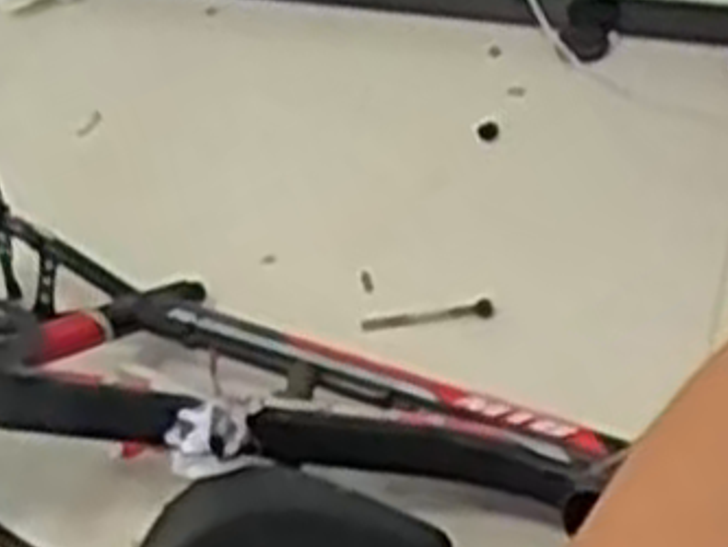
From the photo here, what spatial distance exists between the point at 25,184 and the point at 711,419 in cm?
137.0

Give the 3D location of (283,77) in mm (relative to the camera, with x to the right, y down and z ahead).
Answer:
(-88, -212, 1738)

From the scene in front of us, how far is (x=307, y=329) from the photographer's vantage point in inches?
55.38

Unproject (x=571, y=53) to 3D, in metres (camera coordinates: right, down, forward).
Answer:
(0.222, -0.234, 1.714)

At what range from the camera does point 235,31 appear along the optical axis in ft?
5.926

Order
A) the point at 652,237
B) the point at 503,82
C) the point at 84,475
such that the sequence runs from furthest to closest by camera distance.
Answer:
the point at 503,82 > the point at 652,237 > the point at 84,475

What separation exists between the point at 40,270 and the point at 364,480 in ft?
1.271

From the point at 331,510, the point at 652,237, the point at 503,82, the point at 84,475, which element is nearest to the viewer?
the point at 331,510

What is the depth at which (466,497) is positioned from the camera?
1.201 m

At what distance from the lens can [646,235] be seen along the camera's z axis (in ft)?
4.929

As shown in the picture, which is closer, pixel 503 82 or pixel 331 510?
pixel 331 510

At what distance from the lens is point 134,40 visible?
180.1cm

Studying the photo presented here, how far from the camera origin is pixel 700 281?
1.477 metres

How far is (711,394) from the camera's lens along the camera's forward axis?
0.375 metres

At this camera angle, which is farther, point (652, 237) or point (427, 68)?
point (427, 68)

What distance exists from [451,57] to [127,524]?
66.1 cm

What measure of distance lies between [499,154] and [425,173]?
3.02 inches

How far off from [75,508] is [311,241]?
335mm

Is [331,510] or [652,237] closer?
[331,510]

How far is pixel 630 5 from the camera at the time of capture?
68.29 inches

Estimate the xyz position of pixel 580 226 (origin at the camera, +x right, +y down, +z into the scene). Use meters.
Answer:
(0.202, -0.044, 1.511)

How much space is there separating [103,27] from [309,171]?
355 millimetres

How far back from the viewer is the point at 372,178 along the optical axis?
1.591 meters
